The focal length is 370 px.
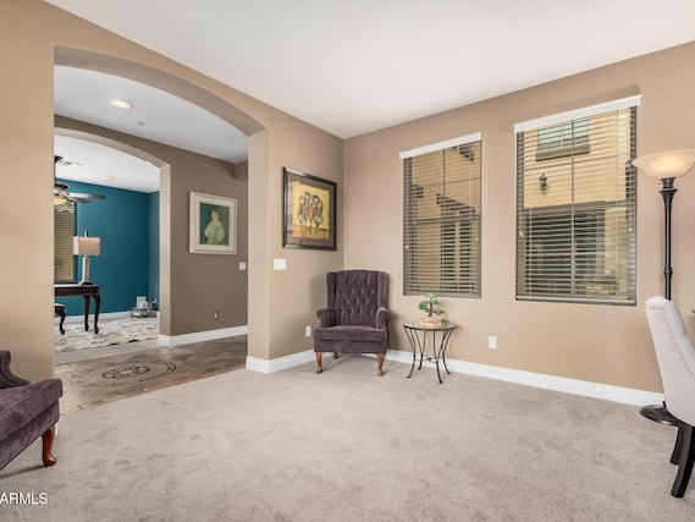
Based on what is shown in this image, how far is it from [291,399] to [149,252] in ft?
22.6

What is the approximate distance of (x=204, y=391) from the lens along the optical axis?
128 inches

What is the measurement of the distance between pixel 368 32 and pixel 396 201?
2022mm

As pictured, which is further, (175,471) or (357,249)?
(357,249)

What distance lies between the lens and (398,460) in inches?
81.2

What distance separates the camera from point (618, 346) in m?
3.00

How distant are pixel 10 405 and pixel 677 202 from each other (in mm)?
4332

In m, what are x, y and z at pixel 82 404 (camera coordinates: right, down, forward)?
(-2.11, 1.14, 2.94)

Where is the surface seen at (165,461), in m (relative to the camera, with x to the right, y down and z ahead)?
(-1.02, 1.12, 2.06)

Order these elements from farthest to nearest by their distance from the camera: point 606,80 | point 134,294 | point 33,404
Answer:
1. point 134,294
2. point 606,80
3. point 33,404

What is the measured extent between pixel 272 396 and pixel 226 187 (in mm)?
4037

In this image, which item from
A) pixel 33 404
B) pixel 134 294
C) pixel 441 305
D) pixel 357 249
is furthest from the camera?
pixel 134 294

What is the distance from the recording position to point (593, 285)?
3.15 metres

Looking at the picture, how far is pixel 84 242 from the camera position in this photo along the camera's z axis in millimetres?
6316

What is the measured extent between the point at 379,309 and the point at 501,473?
7.23 feet

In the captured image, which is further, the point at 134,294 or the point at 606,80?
the point at 134,294

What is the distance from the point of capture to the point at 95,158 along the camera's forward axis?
5.98 meters

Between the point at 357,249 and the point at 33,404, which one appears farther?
the point at 357,249

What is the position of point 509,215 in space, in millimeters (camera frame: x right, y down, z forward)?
(1592, -443, 3567)

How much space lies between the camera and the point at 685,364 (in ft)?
5.35

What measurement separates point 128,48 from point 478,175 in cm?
326

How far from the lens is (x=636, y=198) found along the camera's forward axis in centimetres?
295

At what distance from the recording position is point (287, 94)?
369 centimetres
